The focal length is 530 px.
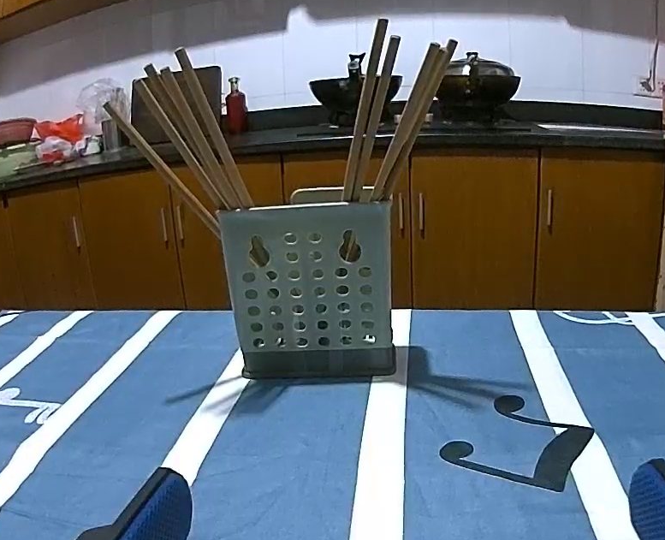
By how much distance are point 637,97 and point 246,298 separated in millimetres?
2041

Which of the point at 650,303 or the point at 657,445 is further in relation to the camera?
the point at 650,303

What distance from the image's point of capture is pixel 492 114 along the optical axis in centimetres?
168.1

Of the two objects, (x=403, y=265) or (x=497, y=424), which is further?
(x=403, y=265)

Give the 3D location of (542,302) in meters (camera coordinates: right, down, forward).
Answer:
(0.656, 0.097, 1.567)

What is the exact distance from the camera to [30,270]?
1.849 meters

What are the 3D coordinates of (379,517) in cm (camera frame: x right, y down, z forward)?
(2.3, 13.6, 26.9)

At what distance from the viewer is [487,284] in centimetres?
158.5

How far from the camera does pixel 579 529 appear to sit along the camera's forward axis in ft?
0.777

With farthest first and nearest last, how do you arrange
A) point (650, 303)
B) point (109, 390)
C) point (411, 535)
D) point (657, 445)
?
point (650, 303) > point (109, 390) > point (657, 445) > point (411, 535)

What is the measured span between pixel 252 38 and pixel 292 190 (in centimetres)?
87.3

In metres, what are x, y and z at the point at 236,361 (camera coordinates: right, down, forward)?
(-0.089, 0.082, 0.475)

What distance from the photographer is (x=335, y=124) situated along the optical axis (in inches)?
70.81

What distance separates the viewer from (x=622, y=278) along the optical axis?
1.487 metres

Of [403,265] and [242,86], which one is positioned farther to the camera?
[242,86]

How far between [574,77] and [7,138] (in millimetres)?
2448

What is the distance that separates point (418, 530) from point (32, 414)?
0.340m

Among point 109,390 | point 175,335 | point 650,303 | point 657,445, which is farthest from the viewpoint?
point 650,303

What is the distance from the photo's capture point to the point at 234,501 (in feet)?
0.951

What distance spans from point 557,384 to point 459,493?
0.155 m

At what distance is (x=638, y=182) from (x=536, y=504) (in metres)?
1.442

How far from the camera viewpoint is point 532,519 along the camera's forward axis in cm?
25.1

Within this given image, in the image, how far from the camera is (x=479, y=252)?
1.556 m
